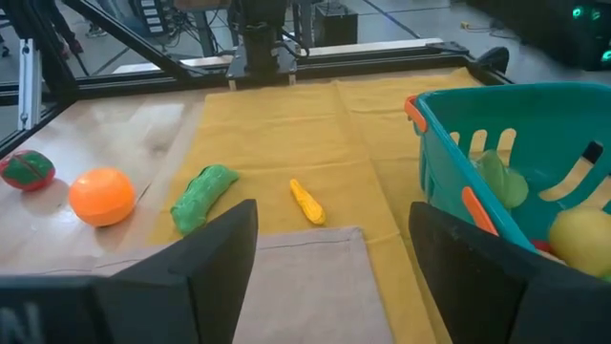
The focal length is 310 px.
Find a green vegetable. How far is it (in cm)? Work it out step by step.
Location: (211, 182)
Edge pixels: (187, 187), (211, 204)
Apparent span = sqrt((211 - 187)**2 + (204 - 187)**2) = 29 px
Actual span ~ 2.8 cm
Distance from the camera = focal length * actual span / apparent span = 310 * 2.8 / 29 = 29.9 cm
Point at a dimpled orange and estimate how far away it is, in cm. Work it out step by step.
Location: (100, 194)
Edge pixels: (89, 171), (115, 223)
Apparent span = sqrt((115 - 89)**2 + (223 - 171)**2) = 58 px
Actual span ~ 5.5 cm
Distance from the camera = focal length * actual span / apparent span = 310 * 5.5 / 58 = 29.4 cm
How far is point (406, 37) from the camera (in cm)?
329.9
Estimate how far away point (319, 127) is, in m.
0.42
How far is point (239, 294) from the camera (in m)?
0.09
